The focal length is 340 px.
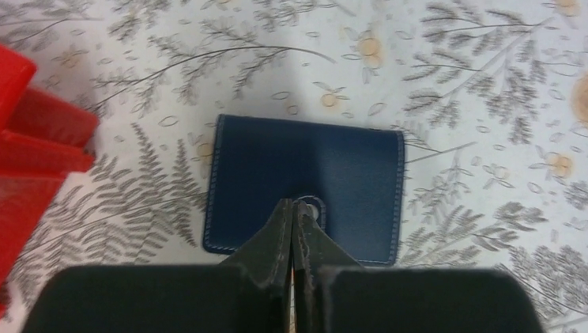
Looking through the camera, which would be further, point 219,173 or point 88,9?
point 88,9

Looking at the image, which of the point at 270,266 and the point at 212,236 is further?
the point at 212,236

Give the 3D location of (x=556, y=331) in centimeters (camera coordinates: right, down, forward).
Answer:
(16.0, 10.1, 20.6)

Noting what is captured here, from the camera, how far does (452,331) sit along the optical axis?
0.030m

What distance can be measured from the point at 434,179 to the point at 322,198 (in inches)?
2.99

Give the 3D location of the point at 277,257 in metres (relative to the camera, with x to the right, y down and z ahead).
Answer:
(-0.004, 0.022, 0.084)

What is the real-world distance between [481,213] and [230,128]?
159mm

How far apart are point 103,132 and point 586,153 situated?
0.297 m

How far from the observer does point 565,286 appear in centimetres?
20.8

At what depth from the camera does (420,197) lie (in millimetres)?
205

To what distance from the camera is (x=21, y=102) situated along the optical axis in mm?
132

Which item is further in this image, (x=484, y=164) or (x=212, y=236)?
(x=484, y=164)

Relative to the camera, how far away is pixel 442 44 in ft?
0.703

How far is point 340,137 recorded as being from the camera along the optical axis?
18.7 centimetres

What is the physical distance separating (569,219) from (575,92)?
0.082 meters

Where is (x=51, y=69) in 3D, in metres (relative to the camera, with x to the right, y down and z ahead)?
(-0.138, -0.055, 0.193)

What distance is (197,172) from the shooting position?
0.642 feet

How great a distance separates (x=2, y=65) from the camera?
11.6 centimetres

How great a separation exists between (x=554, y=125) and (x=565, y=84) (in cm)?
2.9

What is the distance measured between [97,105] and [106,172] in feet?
0.128

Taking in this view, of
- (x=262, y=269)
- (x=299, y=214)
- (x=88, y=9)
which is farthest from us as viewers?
(x=88, y=9)

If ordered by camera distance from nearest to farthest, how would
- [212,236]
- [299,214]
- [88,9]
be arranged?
[299,214] → [212,236] → [88,9]

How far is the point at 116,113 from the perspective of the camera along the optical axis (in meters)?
0.194
